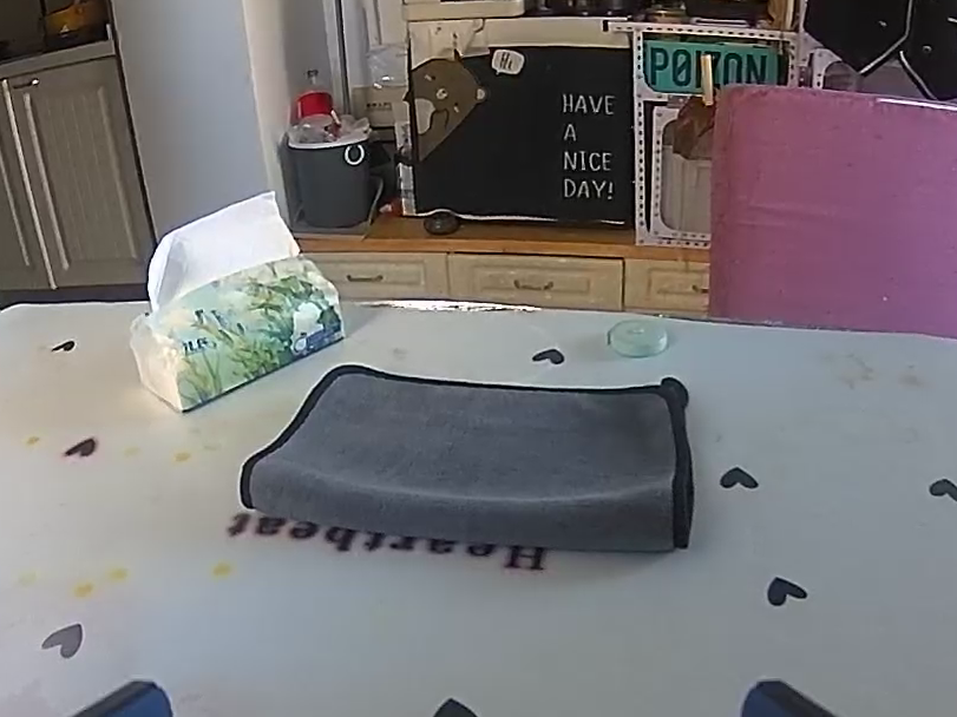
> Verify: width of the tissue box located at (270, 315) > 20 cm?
nope
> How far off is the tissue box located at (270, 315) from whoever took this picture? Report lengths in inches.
~29.7 in
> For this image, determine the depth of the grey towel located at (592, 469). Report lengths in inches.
~24.0 in
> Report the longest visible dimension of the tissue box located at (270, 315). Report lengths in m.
~0.193 m
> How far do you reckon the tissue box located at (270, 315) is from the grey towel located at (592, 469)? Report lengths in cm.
~32.8 cm
